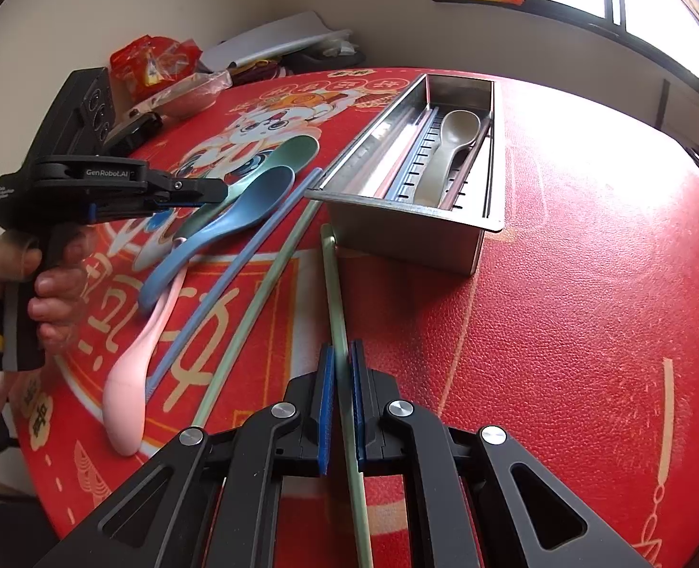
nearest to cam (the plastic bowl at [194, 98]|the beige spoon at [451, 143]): the beige spoon
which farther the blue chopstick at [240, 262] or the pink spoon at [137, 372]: the blue chopstick
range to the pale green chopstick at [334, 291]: 150 millimeters
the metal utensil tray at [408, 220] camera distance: 133 millimeters
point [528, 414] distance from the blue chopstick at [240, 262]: 177 millimeters
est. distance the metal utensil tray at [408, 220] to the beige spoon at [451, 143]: 129 millimeters
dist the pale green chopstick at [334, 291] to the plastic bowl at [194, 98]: 601 millimeters
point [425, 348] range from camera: 127 millimeters
